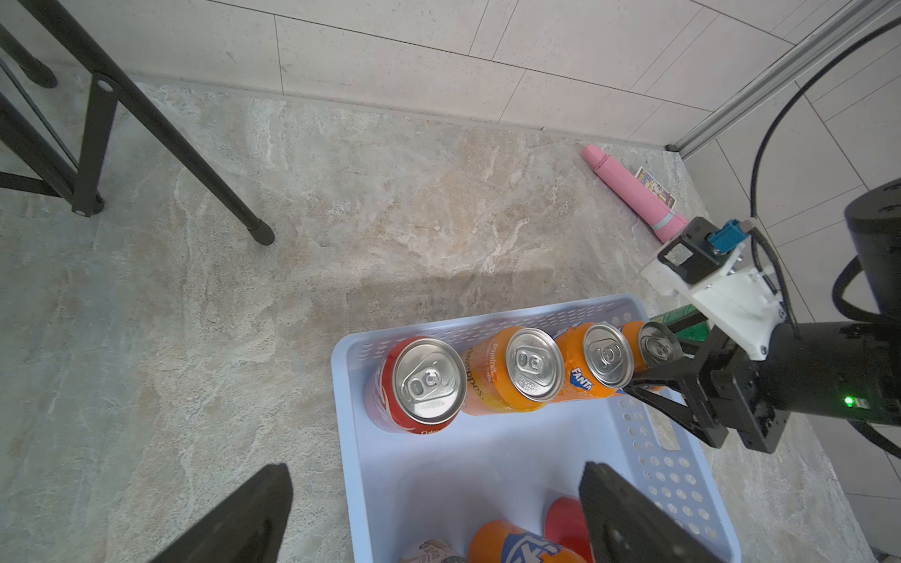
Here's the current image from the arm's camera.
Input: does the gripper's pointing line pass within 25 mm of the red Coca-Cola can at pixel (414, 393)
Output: nope
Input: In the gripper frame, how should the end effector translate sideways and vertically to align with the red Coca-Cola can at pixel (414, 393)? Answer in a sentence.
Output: It's 15 mm to the left and 58 mm down.
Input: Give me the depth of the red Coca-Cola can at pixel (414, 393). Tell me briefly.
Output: Looks like 204 mm.
